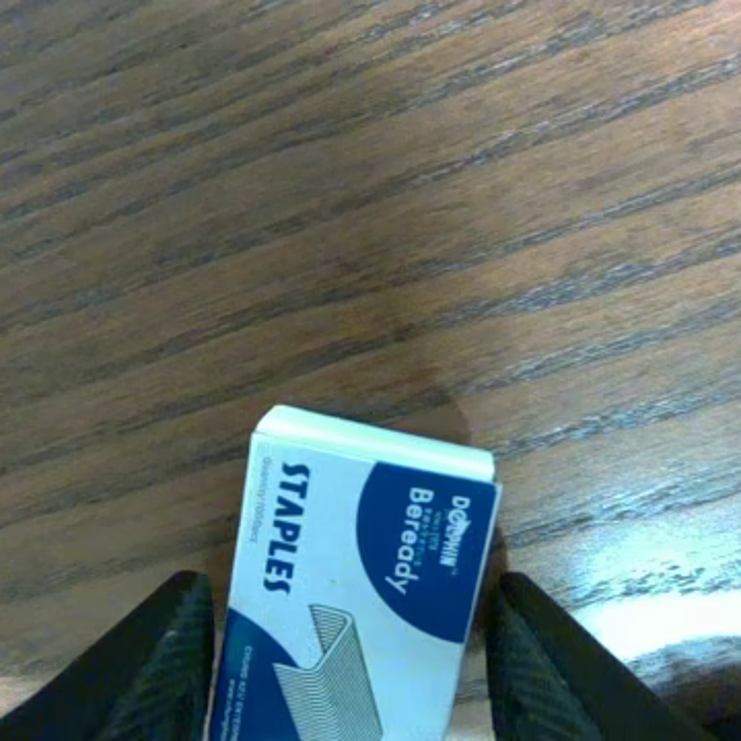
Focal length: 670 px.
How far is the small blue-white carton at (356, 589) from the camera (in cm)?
8.3
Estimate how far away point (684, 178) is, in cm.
8.7
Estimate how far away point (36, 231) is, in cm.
9.4
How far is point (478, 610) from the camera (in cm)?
9.7
